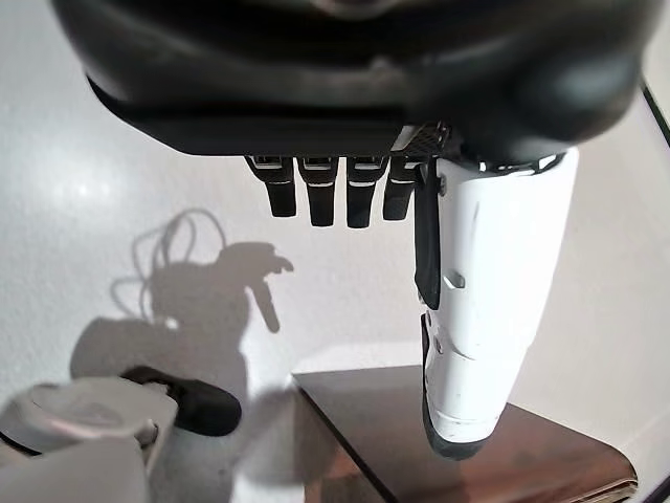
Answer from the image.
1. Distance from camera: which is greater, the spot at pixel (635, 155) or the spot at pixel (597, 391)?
spot at pixel (635, 155)
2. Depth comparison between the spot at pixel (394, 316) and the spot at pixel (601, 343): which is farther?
spot at pixel (601, 343)
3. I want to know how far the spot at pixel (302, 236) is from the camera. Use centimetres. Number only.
61.8
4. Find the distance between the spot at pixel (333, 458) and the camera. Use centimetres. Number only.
53.9
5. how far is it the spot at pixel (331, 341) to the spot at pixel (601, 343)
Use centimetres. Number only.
66.6
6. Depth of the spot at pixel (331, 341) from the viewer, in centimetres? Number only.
58.8
